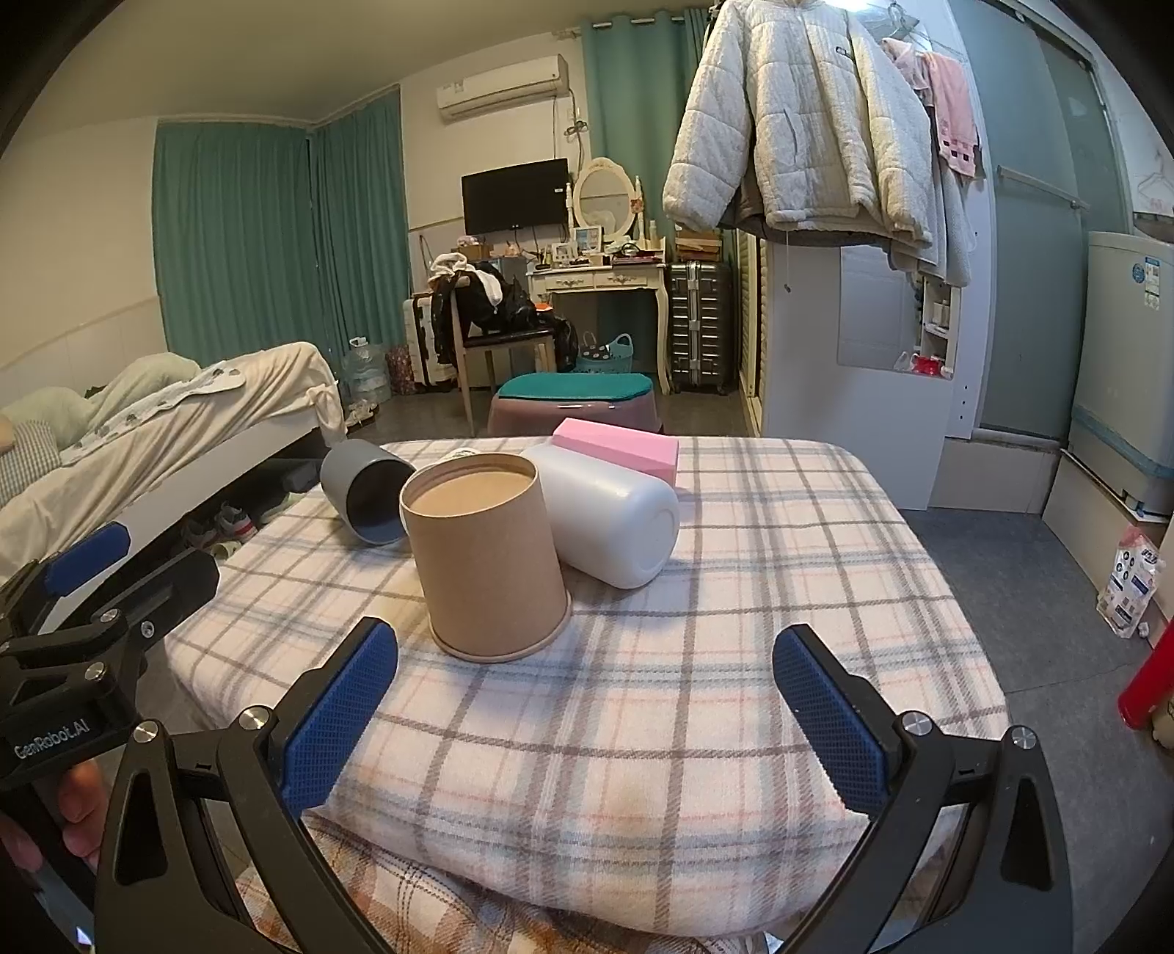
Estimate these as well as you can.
Prompt: Would the tan paper cup be narrow enough for fingers opened to 20 cm? Reply YES or NO.
Response: YES.

Prompt: For the pink box at pixel x=642, y=452 to reach the tan paper cup, which depth direction relative to the camera is needed: farther or closer?
Response: Closer.

Prompt: The spot occupied by the tan paper cup at pixel x=475, y=514 is where the white bottle at pixel x=613, y=518 needs to end up; what move in the camera's left/right, up/down and forward/back directions gets it there? (in cm)
Response: 6.4 cm left, 0.4 cm up and 4.4 cm back.

